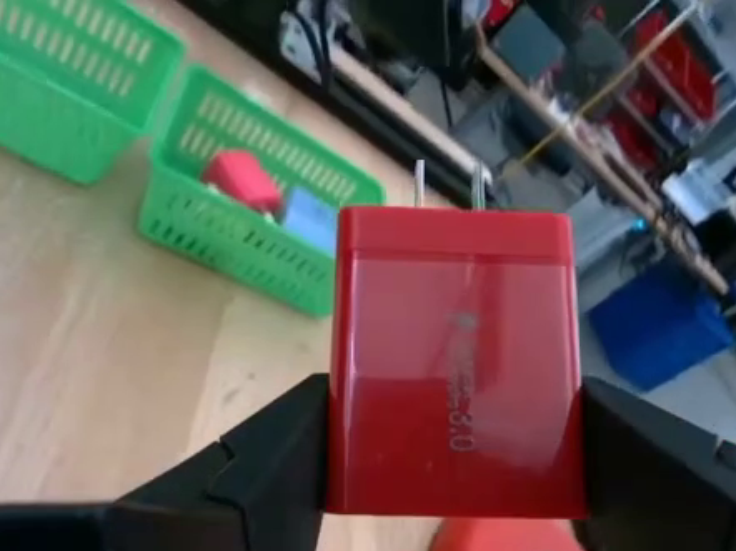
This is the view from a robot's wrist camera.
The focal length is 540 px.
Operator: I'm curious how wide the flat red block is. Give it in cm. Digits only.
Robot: 4
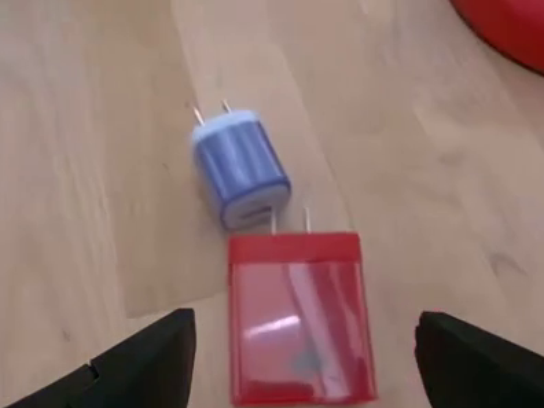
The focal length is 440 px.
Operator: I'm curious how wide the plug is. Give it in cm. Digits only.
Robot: 3
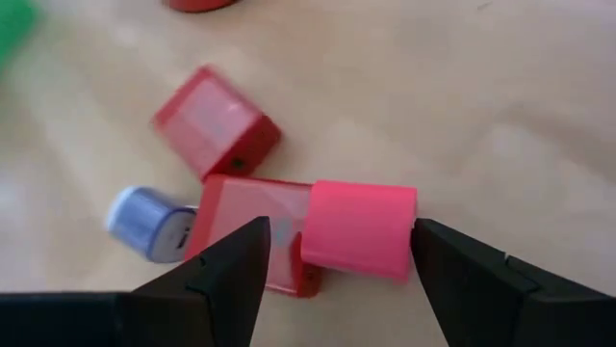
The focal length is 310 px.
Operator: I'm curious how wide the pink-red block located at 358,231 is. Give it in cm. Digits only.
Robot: 4
